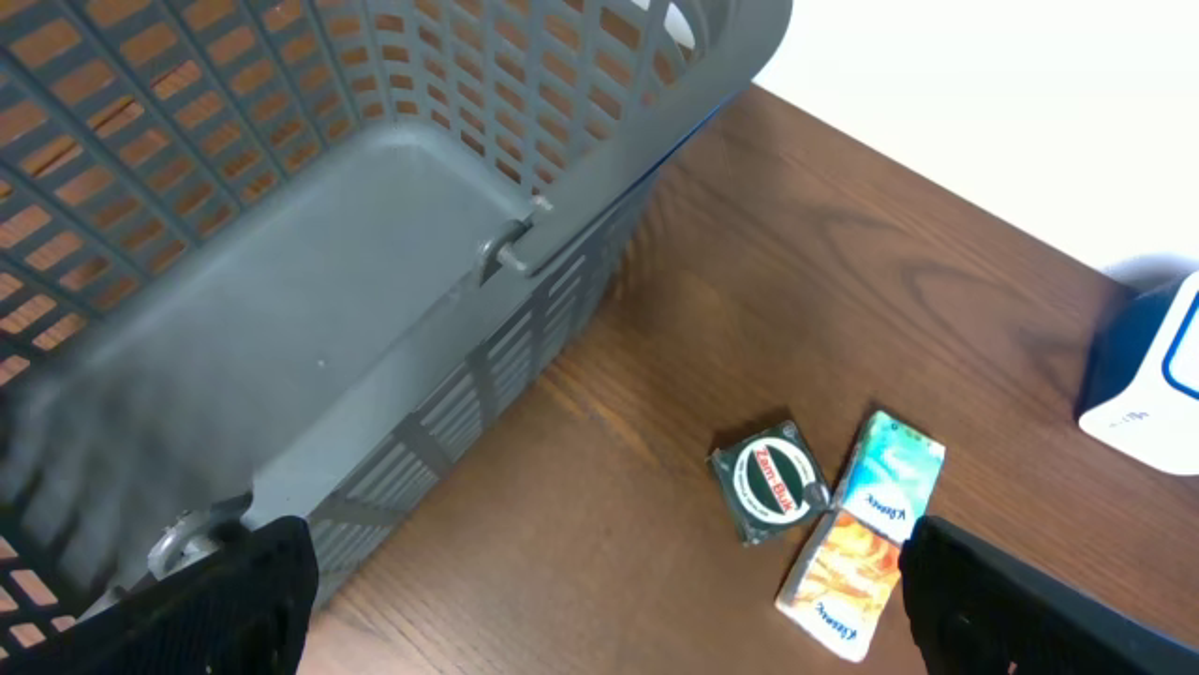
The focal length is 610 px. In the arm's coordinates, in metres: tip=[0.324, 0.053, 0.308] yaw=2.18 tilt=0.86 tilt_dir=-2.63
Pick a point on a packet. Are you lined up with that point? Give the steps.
Packet: at (843, 578)
Where the gripper would land, going straight down: (545, 586)
Gap right in the image ≈ 0.183 m
Gap up in the image ≈ 0.005 m
Image right, in the arm's axes = (cos(yaw), sin(yaw)) = (cos(2.18), sin(2.18)) = (-0.572, 0.820)
Image up, in the arm's axes = (-sin(yaw), cos(yaw)) = (-0.820, -0.572)
Move = gap right · image right + gap up · image up = 0.183 · (-0.572, 0.820) + 0.005 · (-0.820, -0.572) = (-0.109, 0.147) m
Goal = tip + move = (0.324, 0.053) + (-0.109, 0.147) = (0.215, 0.200) m
Distance to move = √((-0.109)² + 0.147²) = 0.183 m
Lined up (within 0.02 m)? 0.183 ≥ 0.02, so no
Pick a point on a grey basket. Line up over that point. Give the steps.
Grey basket: at (293, 375)
Where the gripper would land, going straight down: (545, 586)
Gap right in the image ≈ -0.179 m
Gap up in the image ≈ 0.132 m
Image right, in the arm's axes = (cos(yaw), sin(yaw)) = (cos(2.18), sin(2.18)) = (-0.572, 0.820)
Image up, in the arm's axes = (-sin(yaw), cos(yaw)) = (-0.820, -0.572)
Move = gap right · image right + gap up · image up = -0.179 · (-0.572, 0.820) + 0.132 · (-0.820, -0.572) = (-0.006, -0.222) m
Goal = tip + move = (0.324, 0.053) + (-0.006, -0.222) = (0.318, -0.169) m
Distance to move = √((-0.006)² + (-0.222)²) = 0.222 m
Lined up to begin with (within 0.02 m)? 0.222 ≥ 0.02, so no
